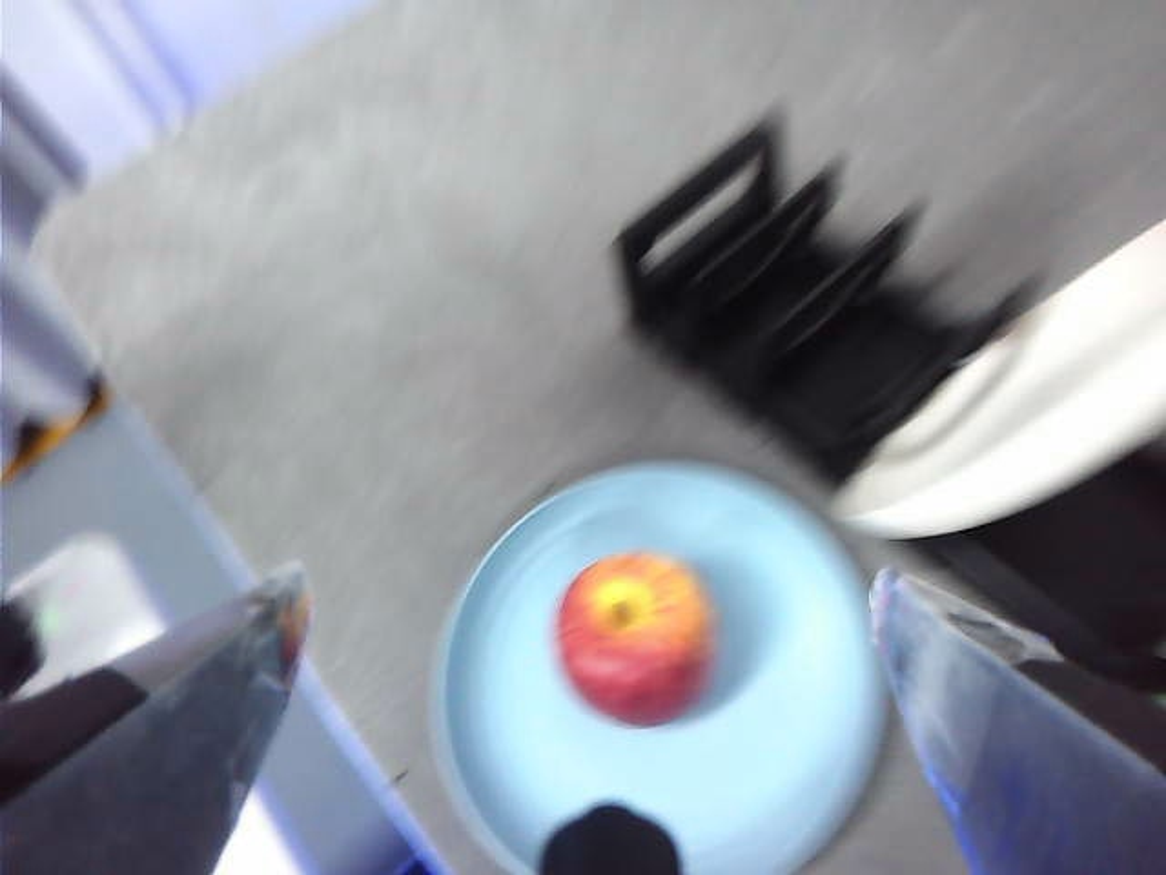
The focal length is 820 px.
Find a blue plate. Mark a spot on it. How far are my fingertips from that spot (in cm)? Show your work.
Where the fingertips would meet: pixel (596, 593), depth ≈ 13.4 cm
Blue plate: pixel (755, 775), depth ≈ 36.2 cm
Ahead = object depth − fingertip depth = 36.2 − 13.4 = 22.8 cm
Right of the fingertips ≈ 6.9 cm
Down from the fingertips ≈ 12.4 cm
Total distance = √(ahead² + right² + down²) = √(22.8² + 6.9² + 12.4²) = 26.9 cm
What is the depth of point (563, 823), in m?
0.361
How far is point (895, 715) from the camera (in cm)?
37.5
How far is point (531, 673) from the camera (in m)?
0.399
